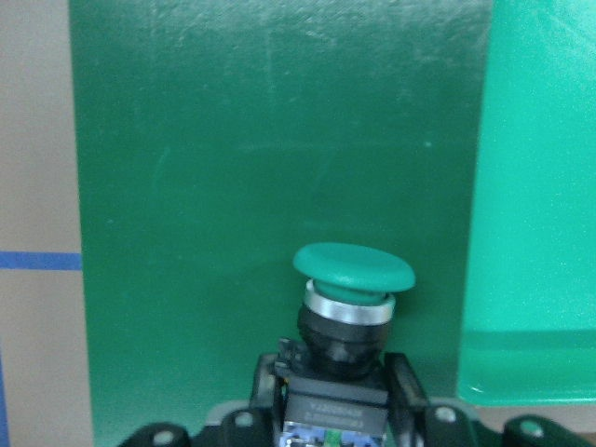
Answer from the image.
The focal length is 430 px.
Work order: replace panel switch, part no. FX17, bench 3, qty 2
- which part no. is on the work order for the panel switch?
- The part number is FX17.
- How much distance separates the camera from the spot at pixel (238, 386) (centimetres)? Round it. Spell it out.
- seventeen centimetres
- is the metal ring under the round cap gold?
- No, it's silver.
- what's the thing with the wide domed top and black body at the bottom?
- It's a mushroom-head push button.
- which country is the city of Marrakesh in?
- Morocco
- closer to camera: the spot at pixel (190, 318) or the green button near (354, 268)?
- the green button near (354, 268)
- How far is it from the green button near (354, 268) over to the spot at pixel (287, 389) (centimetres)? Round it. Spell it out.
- four centimetres
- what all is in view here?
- A green push button in a gripper, a dark green flat panel, a bright green tray and some blue lines on a pale surface.
